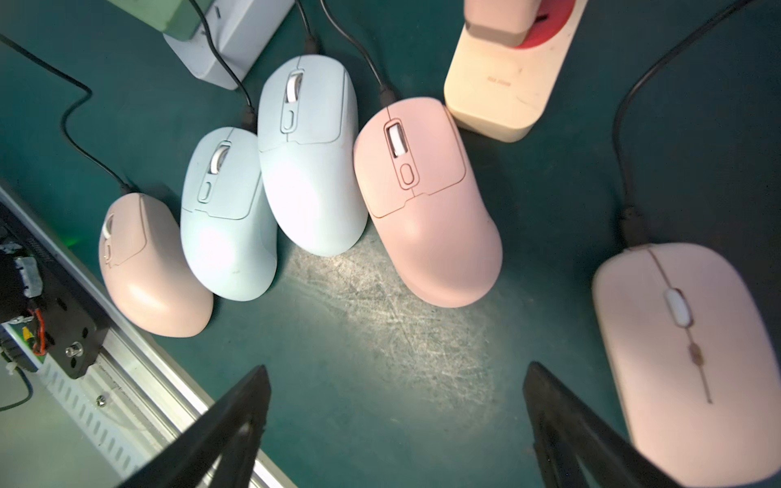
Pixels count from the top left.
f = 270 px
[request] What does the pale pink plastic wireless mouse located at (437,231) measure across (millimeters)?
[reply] About 54 mm across.
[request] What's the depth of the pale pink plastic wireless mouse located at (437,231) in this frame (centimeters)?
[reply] Somewhere near 13.6 cm.
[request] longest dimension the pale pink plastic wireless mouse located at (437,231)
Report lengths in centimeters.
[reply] I'd say 10.7 cm.
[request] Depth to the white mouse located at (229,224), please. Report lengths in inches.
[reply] Somewhere near 6.5 in.
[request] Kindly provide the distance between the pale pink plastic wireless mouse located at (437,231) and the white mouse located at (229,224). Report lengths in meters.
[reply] ~0.123 m
